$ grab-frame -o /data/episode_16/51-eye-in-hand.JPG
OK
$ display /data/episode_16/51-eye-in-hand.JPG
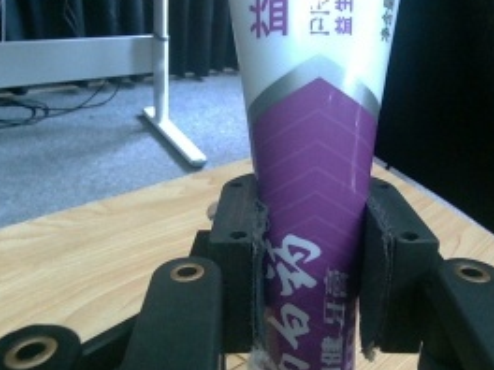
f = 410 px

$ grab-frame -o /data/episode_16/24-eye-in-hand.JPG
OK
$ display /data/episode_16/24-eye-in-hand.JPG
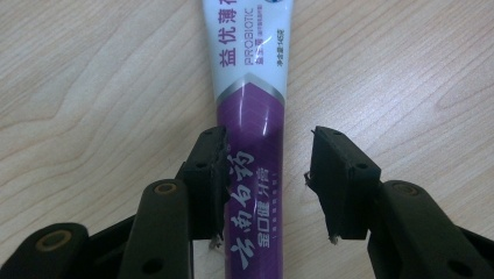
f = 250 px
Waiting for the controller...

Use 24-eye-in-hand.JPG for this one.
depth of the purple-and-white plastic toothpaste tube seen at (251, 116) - 11 cm.
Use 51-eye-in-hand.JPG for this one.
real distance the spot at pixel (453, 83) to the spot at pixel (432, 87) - 8 cm.
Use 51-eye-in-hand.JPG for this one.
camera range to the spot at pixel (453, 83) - 124 cm.
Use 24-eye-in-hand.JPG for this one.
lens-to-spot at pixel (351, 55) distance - 13 cm.
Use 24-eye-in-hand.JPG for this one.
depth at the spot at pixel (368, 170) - 7 cm.
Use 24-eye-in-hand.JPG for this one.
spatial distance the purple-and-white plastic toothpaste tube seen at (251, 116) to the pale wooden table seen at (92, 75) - 9 cm.
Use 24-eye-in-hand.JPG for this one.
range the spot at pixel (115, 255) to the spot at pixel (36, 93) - 12 cm.
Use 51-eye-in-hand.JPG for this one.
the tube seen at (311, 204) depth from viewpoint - 8 cm.
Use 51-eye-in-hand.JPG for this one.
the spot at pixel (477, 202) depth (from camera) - 125 cm.
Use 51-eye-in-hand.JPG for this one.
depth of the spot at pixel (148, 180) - 149 cm.
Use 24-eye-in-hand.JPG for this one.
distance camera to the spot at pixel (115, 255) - 6 cm.
